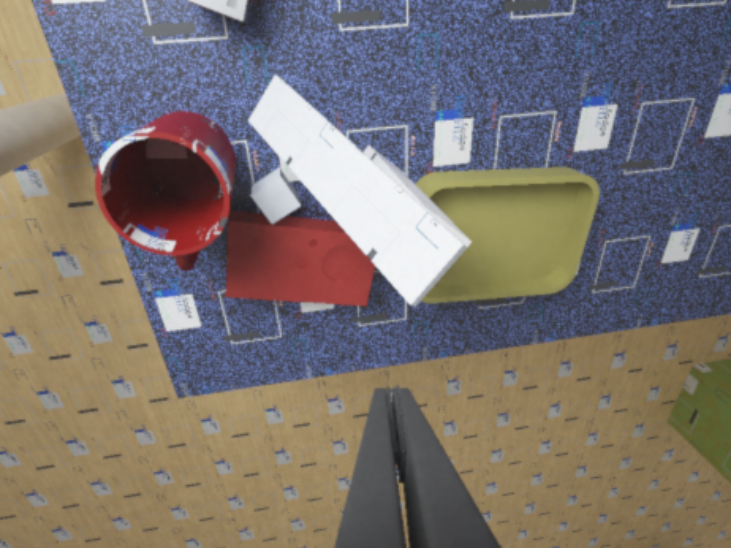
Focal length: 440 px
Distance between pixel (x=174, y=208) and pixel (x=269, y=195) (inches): 3.3 inches
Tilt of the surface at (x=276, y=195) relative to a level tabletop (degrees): 0 degrees
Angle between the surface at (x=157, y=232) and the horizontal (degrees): 89 degrees
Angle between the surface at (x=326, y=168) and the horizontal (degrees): 62 degrees
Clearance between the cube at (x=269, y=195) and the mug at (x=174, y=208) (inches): 0.7 inches
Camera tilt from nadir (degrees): 29 degrees
